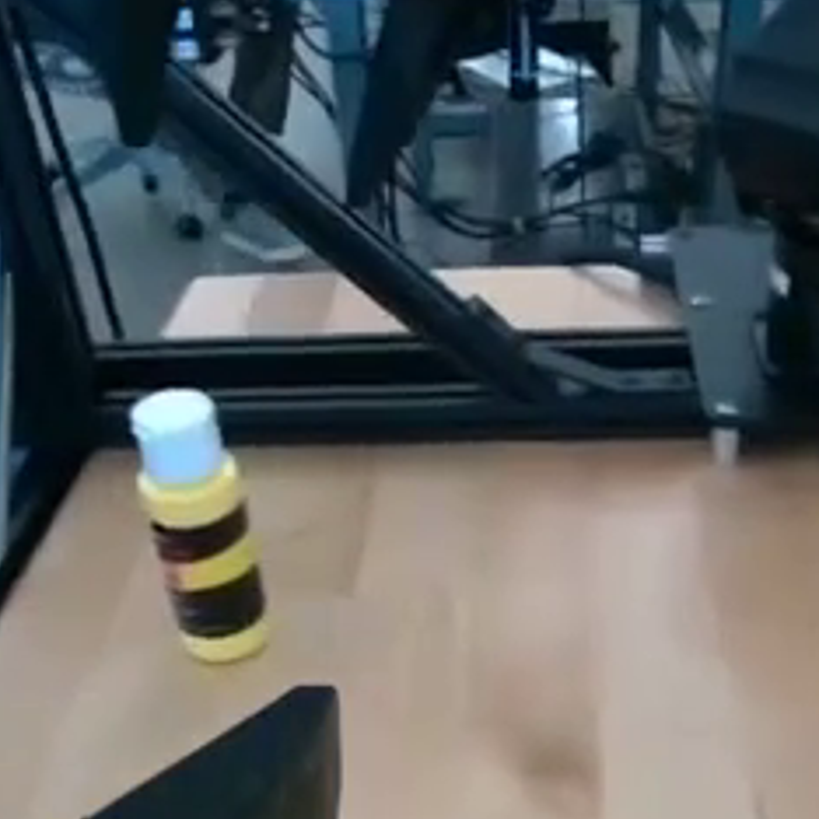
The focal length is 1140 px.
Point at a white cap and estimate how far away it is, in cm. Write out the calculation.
Position in the image: (169, 418)
Edge pixels: (166, 390), (188, 485)
Size in pixels = sqrt((188 - 166)^2 + (485 - 390)^2) = 98 px
Actual size: about 3.3 cm
Depth = focal length * actual size / size in pixels = 1140 * 3.3 / 98 = 38.4 cm
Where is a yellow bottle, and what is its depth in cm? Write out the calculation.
Position in the image: (194, 484)
Edge pixels: (155, 537), (246, 514)
Size in pixels = sqrt((246 - 155)^2 + (537 - 514)^2) = 94 px
Actual size: about 3.2 cm
Depth = focal length * actual size / size in pixels = 1140 * 3.2 / 94 = 38.8 cm
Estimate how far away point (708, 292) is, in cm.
58.8
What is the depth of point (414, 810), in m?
0.36
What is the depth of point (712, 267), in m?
0.61
